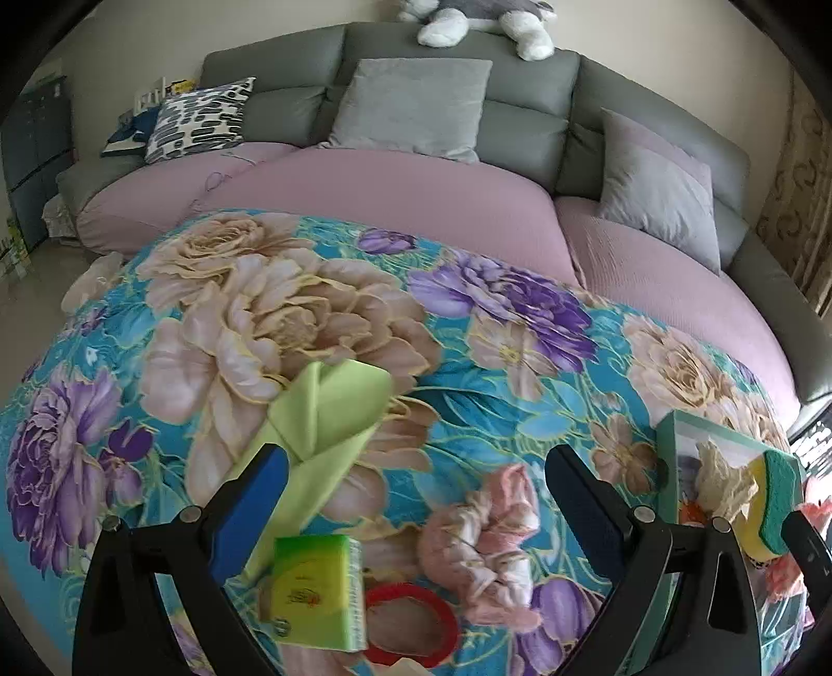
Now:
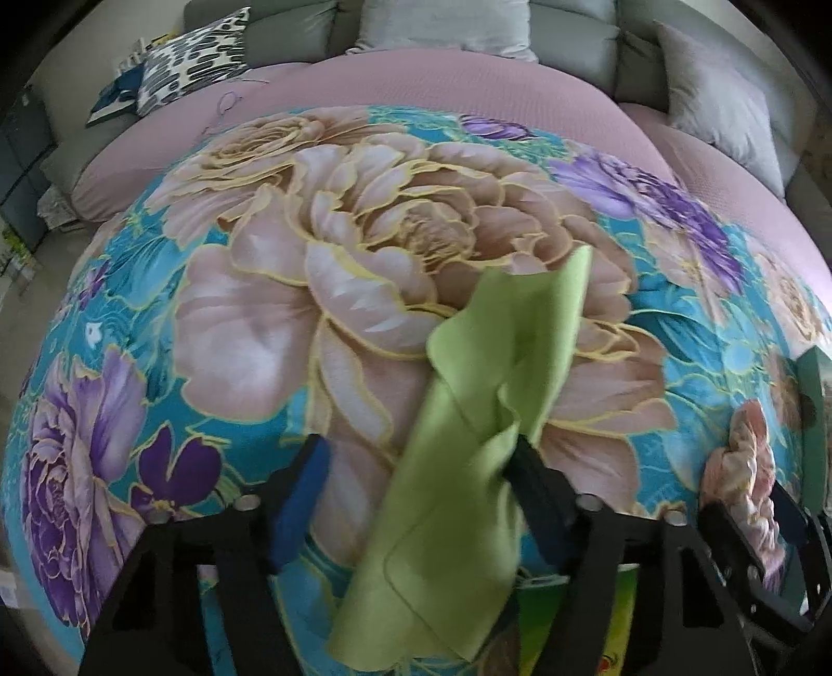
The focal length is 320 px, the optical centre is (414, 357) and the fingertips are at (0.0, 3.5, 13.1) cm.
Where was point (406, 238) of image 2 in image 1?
[275, 333]
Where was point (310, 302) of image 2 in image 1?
[214, 365]
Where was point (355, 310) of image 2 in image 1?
[234, 372]
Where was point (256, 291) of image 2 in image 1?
[190, 354]
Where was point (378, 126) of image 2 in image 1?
[297, 240]
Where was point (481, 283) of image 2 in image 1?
[303, 365]
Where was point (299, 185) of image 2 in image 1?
[230, 287]
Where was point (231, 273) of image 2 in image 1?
[179, 340]
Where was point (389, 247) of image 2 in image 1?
[264, 338]
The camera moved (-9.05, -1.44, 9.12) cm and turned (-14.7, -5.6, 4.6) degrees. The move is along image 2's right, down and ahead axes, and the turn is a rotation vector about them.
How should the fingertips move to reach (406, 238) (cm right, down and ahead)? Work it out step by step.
In image 1: (275, 333)
Lens distortion: too large to triangulate
Depth ≈ 15.6 cm
Right of the camera ≈ -0.4 cm
Down from the camera ≈ -6.1 cm
From the fingertips = (right, down, depth) - fingertips = (-0.4, -6.1, 15.6) - (0.0, 3.5, 13.1) = (-0.4, -9.6, 2.5) cm
Is that point where the fingertips would close? no
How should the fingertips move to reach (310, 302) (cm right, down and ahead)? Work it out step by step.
In image 1: (214, 365)
Lens distortion: too large to triangulate
Depth ≈ 13.9 cm
Right of the camera ≈ -4.8 cm
Down from the camera ≈ -2.5 cm
From the fingertips = (right, down, depth) - fingertips = (-4.8, -2.5, 13.9) - (0.0, 3.5, 13.1) = (-4.8, -6.0, 0.8) cm
Is that point where the fingertips would close? no
